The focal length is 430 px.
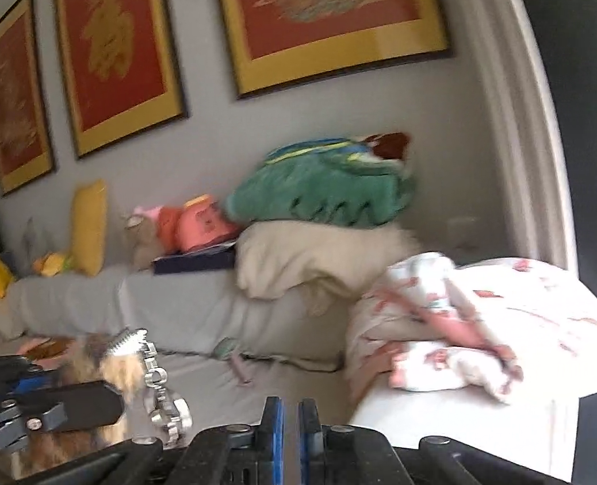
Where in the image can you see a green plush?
(322, 189)

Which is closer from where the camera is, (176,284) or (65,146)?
(176,284)

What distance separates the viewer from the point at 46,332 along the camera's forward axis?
6.019 feet

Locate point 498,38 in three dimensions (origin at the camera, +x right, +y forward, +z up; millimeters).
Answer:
(379, 697, 406)

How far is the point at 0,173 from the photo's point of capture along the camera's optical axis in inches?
85.22

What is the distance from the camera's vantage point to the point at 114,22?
60.29 inches

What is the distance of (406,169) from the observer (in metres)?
1.104

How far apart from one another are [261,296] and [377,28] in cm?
86.5

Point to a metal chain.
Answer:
(160, 395)

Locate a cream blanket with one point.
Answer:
[311,257]

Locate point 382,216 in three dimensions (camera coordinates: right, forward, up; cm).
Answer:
(20.2, 101.9, 6.4)

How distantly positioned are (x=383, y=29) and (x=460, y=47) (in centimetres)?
23.4

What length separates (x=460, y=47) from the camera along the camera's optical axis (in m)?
1.065

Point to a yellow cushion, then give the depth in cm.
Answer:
(88, 223), 170.8 cm

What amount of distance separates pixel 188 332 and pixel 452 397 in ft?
3.336

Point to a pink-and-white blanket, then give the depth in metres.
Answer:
[471,321], 0.588 metres

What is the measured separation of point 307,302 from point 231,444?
1.078m

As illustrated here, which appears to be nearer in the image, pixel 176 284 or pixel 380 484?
pixel 380 484

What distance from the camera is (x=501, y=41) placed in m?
0.692

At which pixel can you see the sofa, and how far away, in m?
(190, 315), 1.367 m

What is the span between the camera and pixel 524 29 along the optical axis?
25.49 inches

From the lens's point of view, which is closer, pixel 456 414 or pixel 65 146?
pixel 456 414

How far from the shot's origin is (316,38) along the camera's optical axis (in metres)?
1.243
